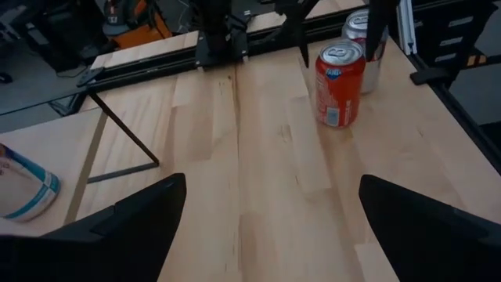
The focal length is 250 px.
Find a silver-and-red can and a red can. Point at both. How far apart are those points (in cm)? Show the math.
Silver-and-red can: at (355, 24), depth ~ 36.4 cm
Red can: at (340, 65), depth ~ 32.2 cm
Difference across the image ~ 8.2 cm
Depth difference = 36.4 - 32.2 = 4.2 cm
Distance = sqrt(difference across the image**2 + depth difference**2) = sqrt(8.2**2 + 4.2**2) = 9.2 cm
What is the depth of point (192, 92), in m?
0.550
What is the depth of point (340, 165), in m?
0.370
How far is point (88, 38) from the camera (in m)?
2.470
